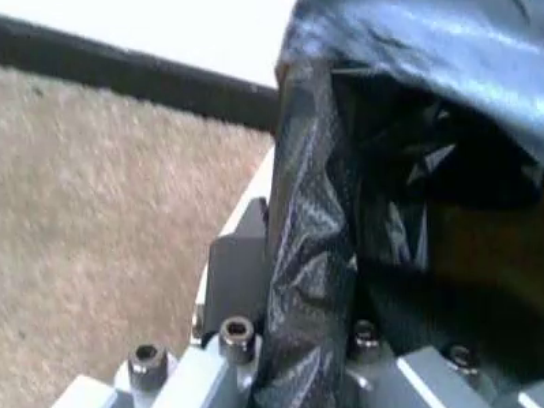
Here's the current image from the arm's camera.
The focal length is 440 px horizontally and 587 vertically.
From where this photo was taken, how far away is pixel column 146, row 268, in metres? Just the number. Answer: 0.419
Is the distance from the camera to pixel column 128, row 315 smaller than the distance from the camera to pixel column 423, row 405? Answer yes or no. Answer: no
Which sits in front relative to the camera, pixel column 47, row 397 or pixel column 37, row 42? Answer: pixel column 47, row 397
